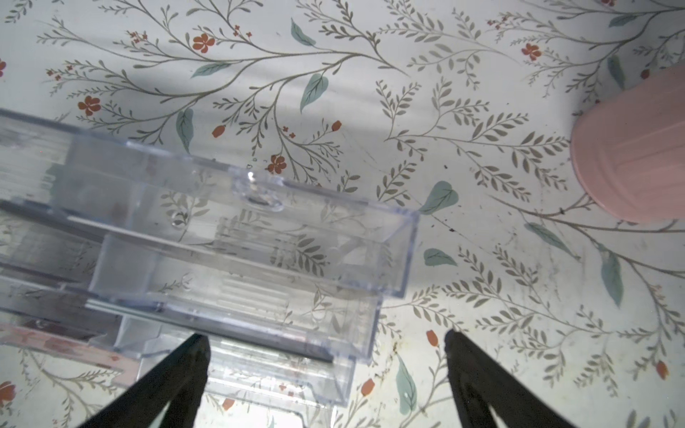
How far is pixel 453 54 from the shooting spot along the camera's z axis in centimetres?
19.1

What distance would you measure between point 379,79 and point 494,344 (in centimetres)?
19.2

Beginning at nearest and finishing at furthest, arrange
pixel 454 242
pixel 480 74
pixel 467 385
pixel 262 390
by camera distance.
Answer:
pixel 467 385 → pixel 262 390 → pixel 454 242 → pixel 480 74

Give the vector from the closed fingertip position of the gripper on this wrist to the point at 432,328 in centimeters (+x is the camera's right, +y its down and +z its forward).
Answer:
(6.8, 2.3, 6.3)

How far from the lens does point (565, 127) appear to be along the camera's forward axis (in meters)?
0.185

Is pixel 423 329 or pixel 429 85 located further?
pixel 429 85

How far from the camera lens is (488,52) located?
19.3 cm

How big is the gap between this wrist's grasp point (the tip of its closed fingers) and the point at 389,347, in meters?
0.079

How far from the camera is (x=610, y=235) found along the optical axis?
6.79 inches

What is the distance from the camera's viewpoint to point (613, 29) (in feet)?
0.660

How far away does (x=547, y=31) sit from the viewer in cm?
19.8

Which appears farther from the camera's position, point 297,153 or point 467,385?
point 297,153

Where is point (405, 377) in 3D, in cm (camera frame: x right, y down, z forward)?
(4.8, 10.0, 15.2)

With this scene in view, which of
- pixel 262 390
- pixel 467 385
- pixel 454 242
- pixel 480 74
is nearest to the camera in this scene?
pixel 467 385

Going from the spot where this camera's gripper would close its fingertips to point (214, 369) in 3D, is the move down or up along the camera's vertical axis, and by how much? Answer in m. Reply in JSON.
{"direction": "down", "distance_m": 0.041}

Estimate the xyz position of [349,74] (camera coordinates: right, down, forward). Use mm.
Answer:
(15, -96, 184)

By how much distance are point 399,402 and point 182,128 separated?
224 millimetres

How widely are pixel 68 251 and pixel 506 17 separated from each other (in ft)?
1.187

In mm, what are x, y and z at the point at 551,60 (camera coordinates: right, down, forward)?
(179, -112, 194)

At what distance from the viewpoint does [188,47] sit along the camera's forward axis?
182mm

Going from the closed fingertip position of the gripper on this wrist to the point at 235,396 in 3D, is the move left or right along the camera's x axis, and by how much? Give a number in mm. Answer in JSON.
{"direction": "left", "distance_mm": 56}

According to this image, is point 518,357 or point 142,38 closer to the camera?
point 518,357

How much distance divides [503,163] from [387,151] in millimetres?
87

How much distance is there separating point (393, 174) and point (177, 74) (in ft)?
0.571

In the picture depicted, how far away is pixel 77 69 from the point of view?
17.5cm

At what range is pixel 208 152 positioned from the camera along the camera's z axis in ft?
0.557

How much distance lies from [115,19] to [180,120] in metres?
0.095
